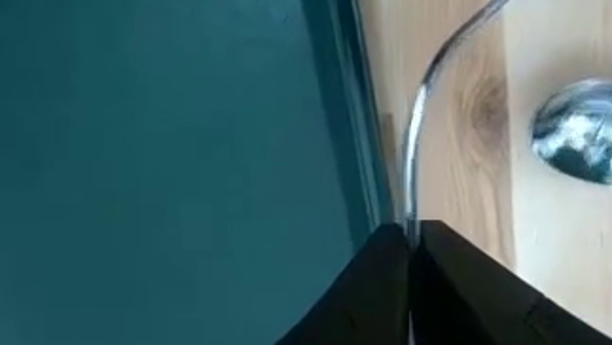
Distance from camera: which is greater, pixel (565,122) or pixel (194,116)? Pixel (194,116) is farther.
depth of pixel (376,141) It's about 22.8 cm away.
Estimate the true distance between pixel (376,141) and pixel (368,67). It comes to 2.8 cm.
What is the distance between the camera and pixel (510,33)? About 21.3 cm from the camera.
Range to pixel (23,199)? The camera is 27.2 cm from pixel (23,199).
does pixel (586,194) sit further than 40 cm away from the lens no
